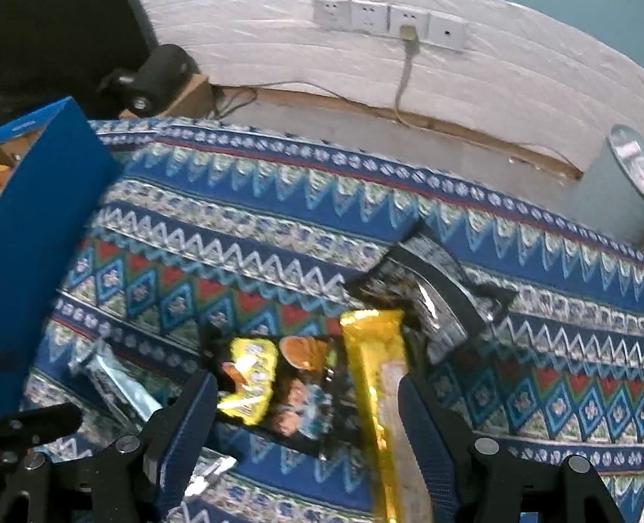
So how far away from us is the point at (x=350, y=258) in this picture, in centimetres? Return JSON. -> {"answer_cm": 27.6}
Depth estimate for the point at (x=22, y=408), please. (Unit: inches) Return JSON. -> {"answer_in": 7.7}
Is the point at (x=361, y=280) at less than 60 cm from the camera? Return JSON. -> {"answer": true}
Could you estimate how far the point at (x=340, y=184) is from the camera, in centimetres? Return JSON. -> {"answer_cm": 29.3}
